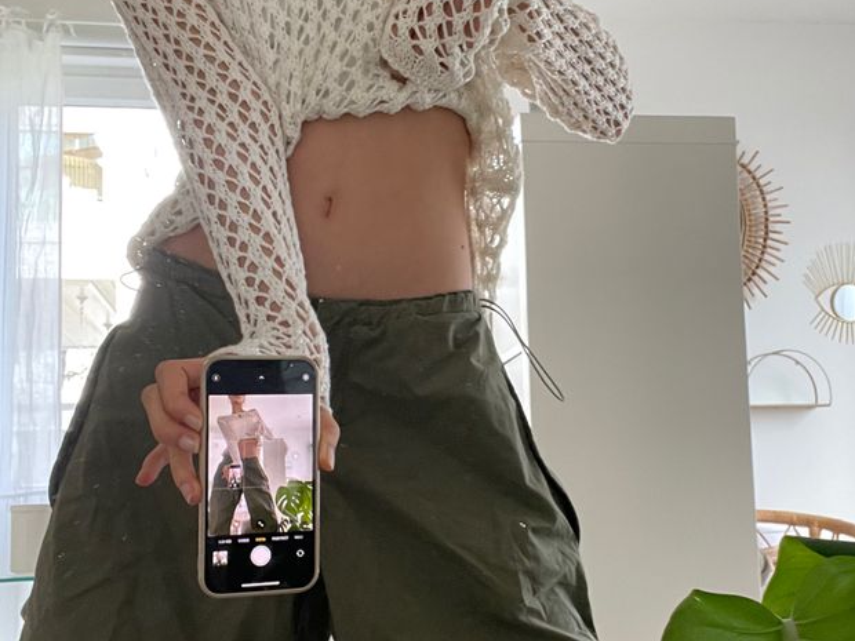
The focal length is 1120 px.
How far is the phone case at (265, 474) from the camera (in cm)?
44.1
